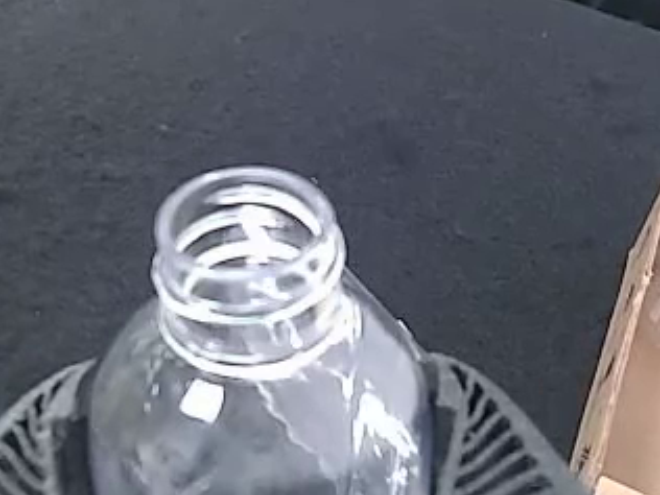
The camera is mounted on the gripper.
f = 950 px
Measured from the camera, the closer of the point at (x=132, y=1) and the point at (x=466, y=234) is the point at (x=466, y=234).
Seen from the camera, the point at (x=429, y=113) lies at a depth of 18.7 inches.
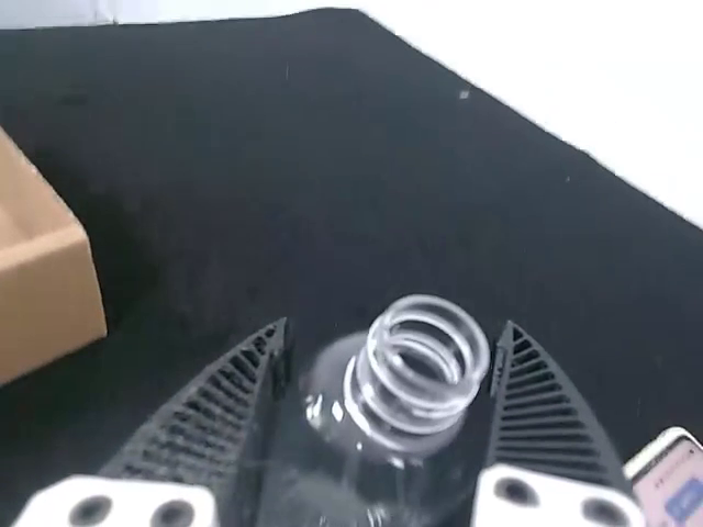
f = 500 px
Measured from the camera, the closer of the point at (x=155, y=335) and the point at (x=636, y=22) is the point at (x=155, y=335).
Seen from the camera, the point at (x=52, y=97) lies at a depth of 11.8 inches.
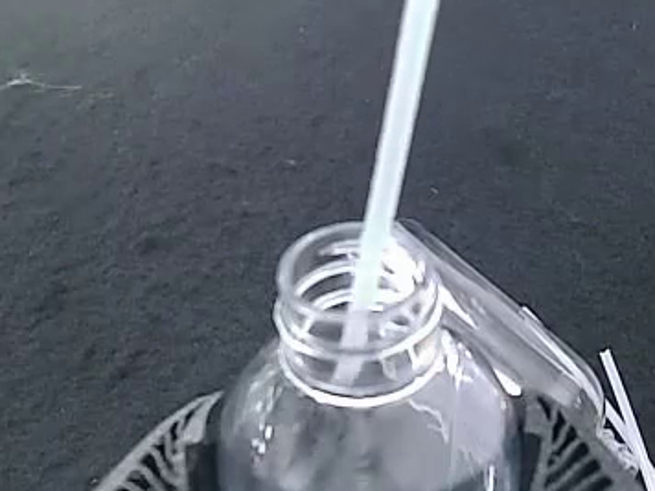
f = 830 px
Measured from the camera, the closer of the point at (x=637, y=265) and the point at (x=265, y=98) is the point at (x=637, y=265).
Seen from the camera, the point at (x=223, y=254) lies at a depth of 15.7 inches.
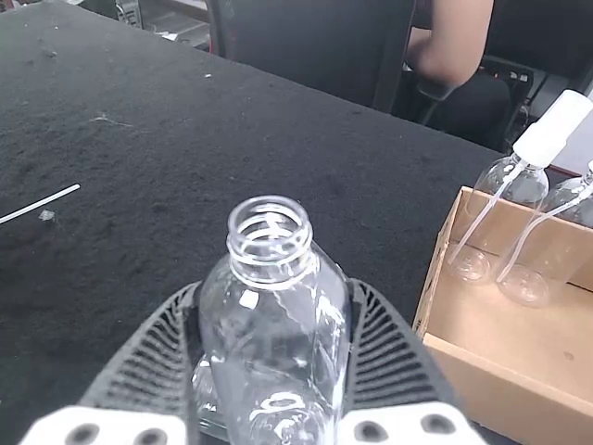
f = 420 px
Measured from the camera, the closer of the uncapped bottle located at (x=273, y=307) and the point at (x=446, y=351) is the uncapped bottle located at (x=273, y=307).
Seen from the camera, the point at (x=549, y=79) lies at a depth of 60.6 inches.
